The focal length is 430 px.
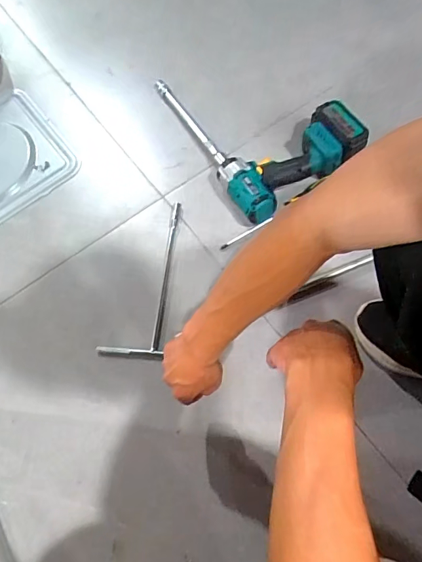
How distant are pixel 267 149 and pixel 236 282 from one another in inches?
20.84

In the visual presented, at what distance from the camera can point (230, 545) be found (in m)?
0.587

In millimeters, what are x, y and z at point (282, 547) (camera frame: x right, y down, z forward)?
(42, 155, 252)

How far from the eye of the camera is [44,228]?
78.7 centimetres

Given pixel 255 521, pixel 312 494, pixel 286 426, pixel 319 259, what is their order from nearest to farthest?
pixel 312 494 < pixel 286 426 < pixel 319 259 < pixel 255 521

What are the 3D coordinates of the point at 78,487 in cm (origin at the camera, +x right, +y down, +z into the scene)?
(-18.9, 29.6, 62.3)

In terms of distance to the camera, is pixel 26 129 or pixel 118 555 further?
pixel 26 129

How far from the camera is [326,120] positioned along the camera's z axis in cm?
74.8

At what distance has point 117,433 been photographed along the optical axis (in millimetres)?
644

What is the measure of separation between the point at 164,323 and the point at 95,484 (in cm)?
25.6

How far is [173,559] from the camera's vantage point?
1.915ft

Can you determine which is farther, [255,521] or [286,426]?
[255,521]

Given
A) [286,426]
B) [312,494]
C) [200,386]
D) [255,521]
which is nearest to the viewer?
[312,494]

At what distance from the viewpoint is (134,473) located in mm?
627

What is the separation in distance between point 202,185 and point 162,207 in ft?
0.274

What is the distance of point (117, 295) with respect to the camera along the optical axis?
77.1 centimetres

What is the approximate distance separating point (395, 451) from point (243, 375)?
0.808 feet

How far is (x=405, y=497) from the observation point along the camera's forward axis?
0.596m

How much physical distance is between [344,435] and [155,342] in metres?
0.454

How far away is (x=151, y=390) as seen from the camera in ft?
2.190

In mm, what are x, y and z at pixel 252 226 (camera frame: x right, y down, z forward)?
(72, -95, 752)

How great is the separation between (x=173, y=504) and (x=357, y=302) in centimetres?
40.6

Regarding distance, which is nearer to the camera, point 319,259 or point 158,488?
point 319,259
